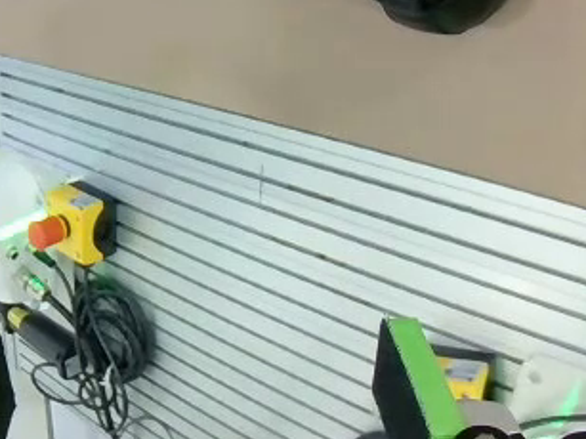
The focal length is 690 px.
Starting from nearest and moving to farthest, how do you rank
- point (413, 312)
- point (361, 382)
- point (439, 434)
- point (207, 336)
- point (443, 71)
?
point (439, 434), point (443, 71), point (413, 312), point (361, 382), point (207, 336)

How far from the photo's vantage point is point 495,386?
599 mm

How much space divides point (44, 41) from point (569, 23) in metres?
0.465

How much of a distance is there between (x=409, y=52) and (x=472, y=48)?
41mm

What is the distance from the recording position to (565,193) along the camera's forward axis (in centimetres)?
38.2

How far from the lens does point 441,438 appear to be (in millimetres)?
109

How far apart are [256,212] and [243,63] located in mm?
244

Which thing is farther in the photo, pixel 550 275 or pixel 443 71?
pixel 550 275

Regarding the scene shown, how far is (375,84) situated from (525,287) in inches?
9.40

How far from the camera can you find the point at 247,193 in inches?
27.66

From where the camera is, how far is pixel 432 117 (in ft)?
1.364

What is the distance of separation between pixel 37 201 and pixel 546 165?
700mm

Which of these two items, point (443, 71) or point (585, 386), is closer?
point (443, 71)

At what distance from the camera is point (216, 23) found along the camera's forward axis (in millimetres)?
485

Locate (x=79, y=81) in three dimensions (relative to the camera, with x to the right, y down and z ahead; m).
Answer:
(-0.260, -0.168, 0.806)

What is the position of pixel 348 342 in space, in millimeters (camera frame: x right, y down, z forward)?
(57, 123, 687)

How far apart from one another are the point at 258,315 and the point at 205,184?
0.507ft

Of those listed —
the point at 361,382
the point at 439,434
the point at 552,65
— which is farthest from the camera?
the point at 361,382

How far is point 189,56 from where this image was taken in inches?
20.03

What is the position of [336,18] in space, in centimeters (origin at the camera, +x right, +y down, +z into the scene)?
(3.0, -12.7, 42.9)

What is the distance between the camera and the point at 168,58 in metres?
0.521

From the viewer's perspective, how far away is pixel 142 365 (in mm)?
877
